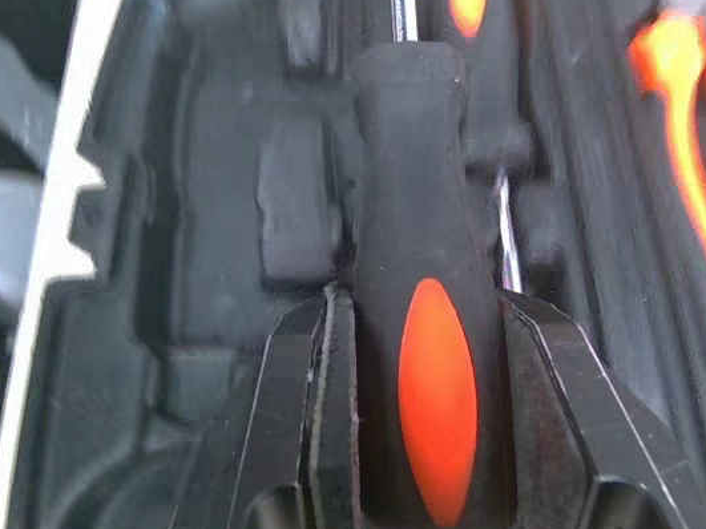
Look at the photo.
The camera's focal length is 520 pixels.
### dist the surface at (305, 250) to the black-and-orange screwdriver at (434, 423)?
80 mm

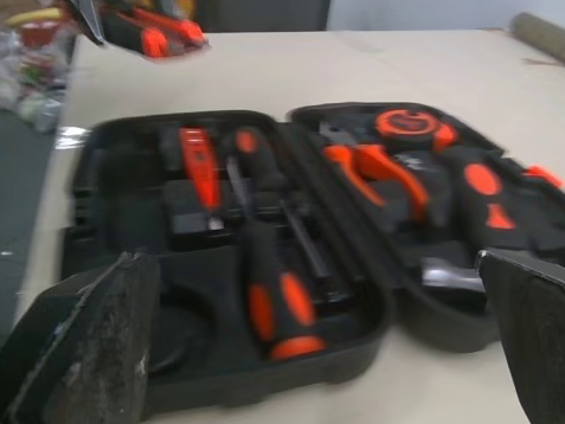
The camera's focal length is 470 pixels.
### dist the surface at (139, 406) to the surface at (142, 334)?
12 mm

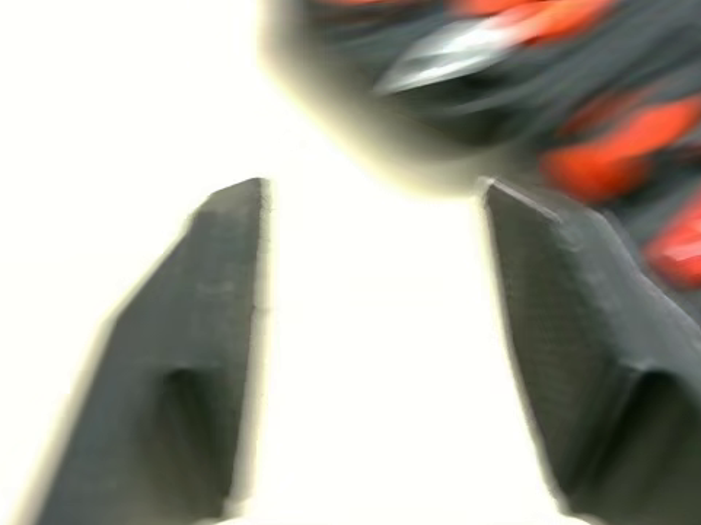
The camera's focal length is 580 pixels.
### dist the surface at (521, 99) to the surface at (590, 470)?
181 mm

